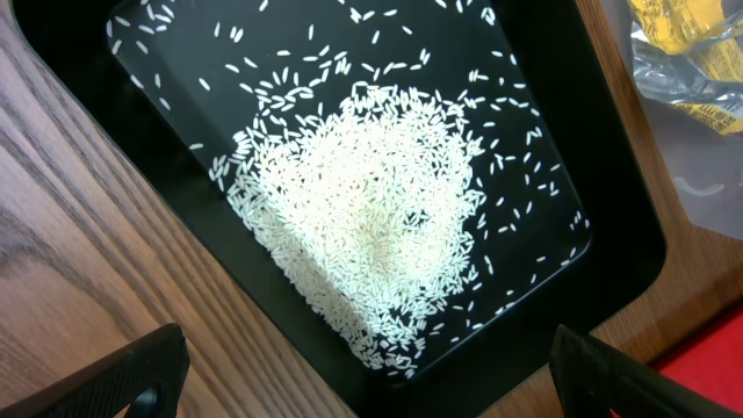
What planar move lines the claw up with the black tray at (481,370), no forward motion?
right: 0.06 m and down: 0.11 m
how far do the fingers have to go forward to get to the black tray at (481,370)
approximately 0.08 m
